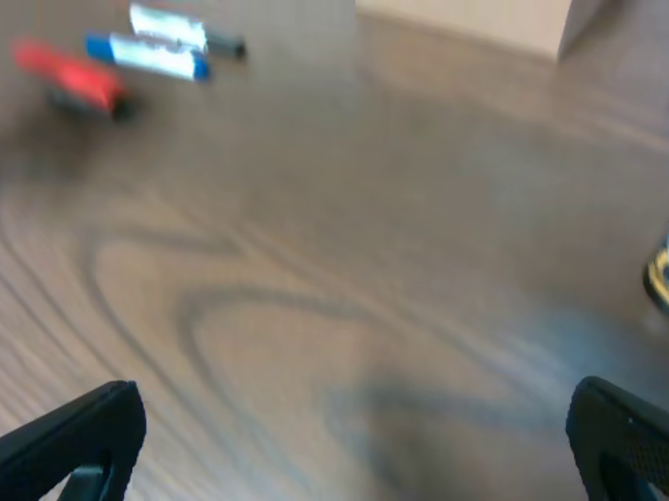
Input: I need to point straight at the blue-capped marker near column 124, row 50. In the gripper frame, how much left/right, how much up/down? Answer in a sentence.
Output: It's 202 millimetres to the left and 66 millimetres up in the gripper's frame.
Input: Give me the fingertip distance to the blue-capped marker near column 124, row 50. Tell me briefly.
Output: roughly 417 millimetres
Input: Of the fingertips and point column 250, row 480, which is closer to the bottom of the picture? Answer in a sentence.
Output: Point column 250, row 480 is nearer the bottom of the picture than the fingertips.
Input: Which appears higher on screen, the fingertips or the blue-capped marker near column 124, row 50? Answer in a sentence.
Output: The blue-capped marker near column 124, row 50 is higher in the picture.
